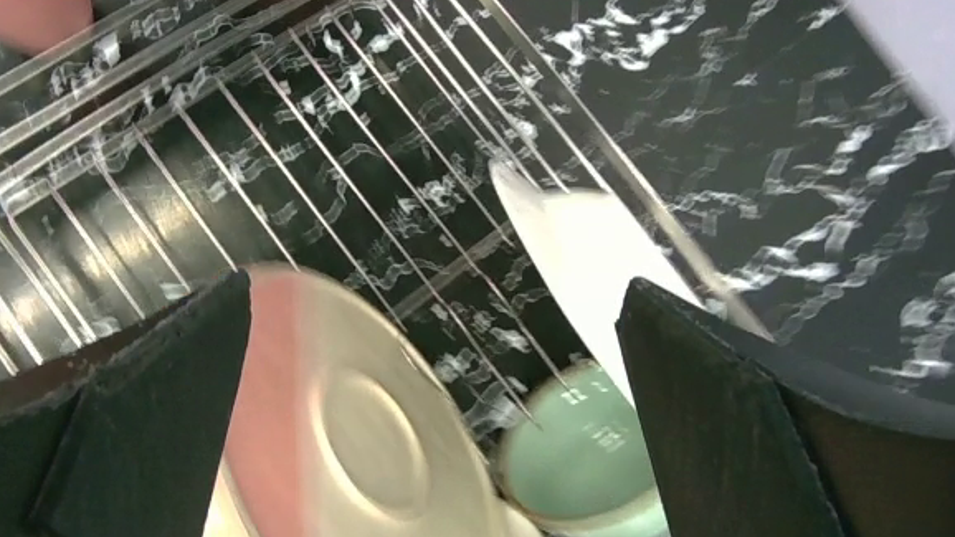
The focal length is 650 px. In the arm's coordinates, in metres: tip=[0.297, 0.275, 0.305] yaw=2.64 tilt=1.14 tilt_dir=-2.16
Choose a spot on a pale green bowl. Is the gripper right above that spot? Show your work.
Pale green bowl: at (579, 473)
Going straight down, the gripper lands at: (365, 340)
Gap right in the picture ≈ 0.116 m
Gap up in the picture ≈ -0.071 m
Picture right, in the arm's axes = (cos(yaw), sin(yaw)) = (cos(2.64), sin(2.64)) = (-0.877, 0.481)
Picture up, in the arm's axes = (-sin(yaw), cos(yaw)) = (-0.481, -0.877)
Move = gap right × picture right + gap up × picture up = 0.116 × (-0.877, 0.481) + (-0.071) × (-0.481, -0.877) = (-0.068, 0.118) m
New position = tip + move = (0.297, 0.275) + (-0.068, 0.118) = (0.229, 0.393) m
Distance to move = √((-0.068)² + 0.118²) = 0.136 m
Lined up (within 0.02 m)? 0.136 ≥ 0.02, so no
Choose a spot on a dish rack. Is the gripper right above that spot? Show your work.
Dish rack: at (306, 101)
Going straight down, the gripper lands at: (365, 340)
Gap right in the picture ≈ -0.039 m
Gap up in the picture ≈ 0.169 m
Picture right, in the arm's axes = (cos(yaw), sin(yaw)) = (cos(2.64), sin(2.64)) = (-0.877, 0.481)
Picture up, in the arm's axes = (-sin(yaw), cos(yaw)) = (-0.481, -0.877)
Move = gap right × picture right + gap up × picture up = -0.039 × (-0.877, 0.481) + 0.169 × (-0.481, -0.877) = (-0.047, -0.167) m
New position = tip + move = (0.297, 0.275) + (-0.047, -0.167) = (0.250, 0.108) m
Distance to move = √((-0.047)² + (-0.167)²) = 0.173 m
Lined up (within 0.02 m)? 0.173 ≥ 0.02, so no
